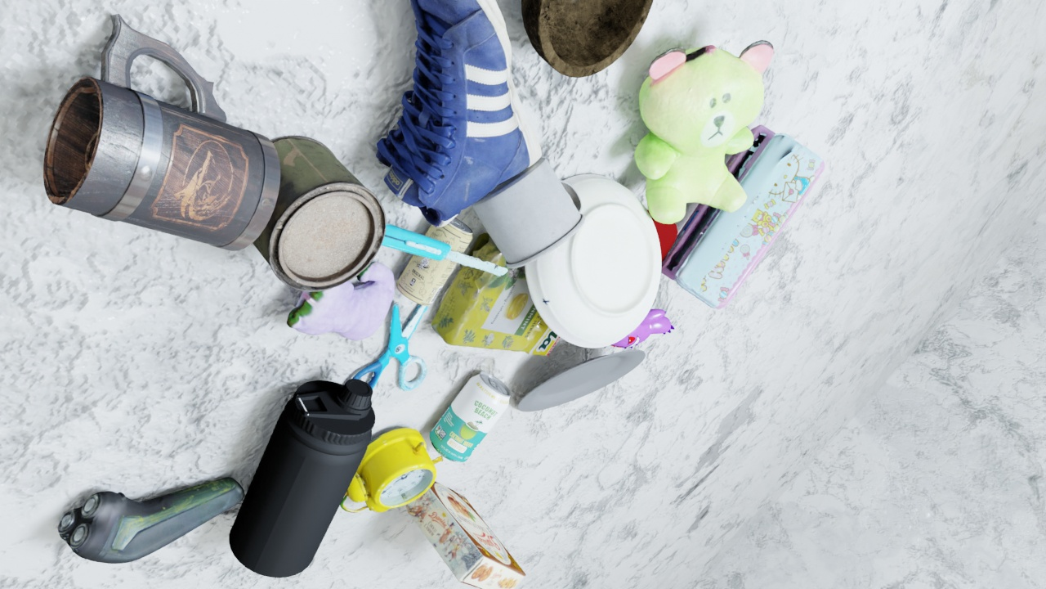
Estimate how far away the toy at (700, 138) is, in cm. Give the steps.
Edges: (709, 45), (675, 224)
True span across the line of sight ≈ 18.7 cm
Span in the image = √((709 − 675)² + (224 − 45)²) = 182 px
Focal length ≈ 750 px
Distance = focal length × true span ÷ span in the image = 750 × 18.7 ÷ 182 = 77.1 cm
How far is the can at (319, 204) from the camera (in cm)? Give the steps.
Edges: (312, 138), (312, 291)
True span across the line of sight ≈ 11.1 cm
Span in the image = 291 − 138 = 153 px
Distance = focal length × true span ÷ span in the image = 750 × 11.1 ÷ 153 = 54.4 cm
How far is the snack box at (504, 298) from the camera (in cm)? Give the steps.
Edges: (462, 267), (544, 355)
True span across the line of sight ≈ 13.0 cm
Span in the image = √((544 − 462)² + (355 − 267)²) = 120 px
Distance = focal length × true span ÷ span in the image = 750 × 13.0 ÷ 120 = 81.2 cm
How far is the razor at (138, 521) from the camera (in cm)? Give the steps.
Edges: (58, 525), (239, 504)
True span across the line of sight ≈ 15.9 cm
Span in the image = √((239 − 58)² + (525 − 504)²) = 182 px
Distance = focal length × true span ÷ span in the image = 750 × 15.9 ÷ 182 = 65.5 cm
